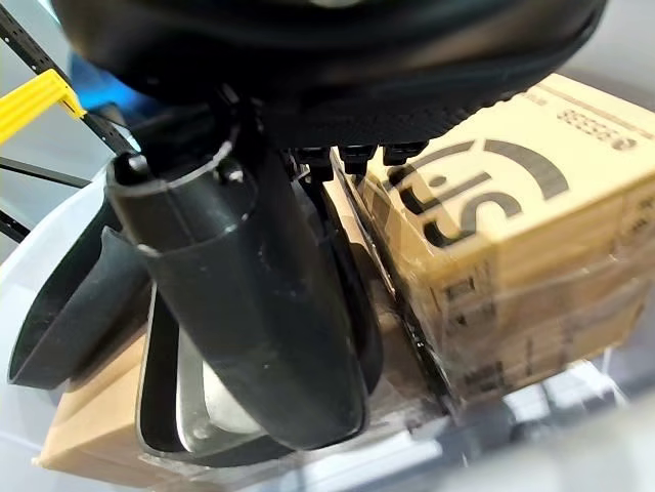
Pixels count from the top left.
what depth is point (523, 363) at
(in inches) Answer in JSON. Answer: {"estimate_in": 7.0}
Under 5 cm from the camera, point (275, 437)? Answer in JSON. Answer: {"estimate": false}
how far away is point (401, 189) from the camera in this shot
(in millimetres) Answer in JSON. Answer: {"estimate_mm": 166}
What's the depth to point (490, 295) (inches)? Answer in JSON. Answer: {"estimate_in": 5.5}
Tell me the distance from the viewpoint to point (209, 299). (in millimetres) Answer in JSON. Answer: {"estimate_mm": 57}
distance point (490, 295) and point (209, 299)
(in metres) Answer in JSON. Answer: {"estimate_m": 0.127}
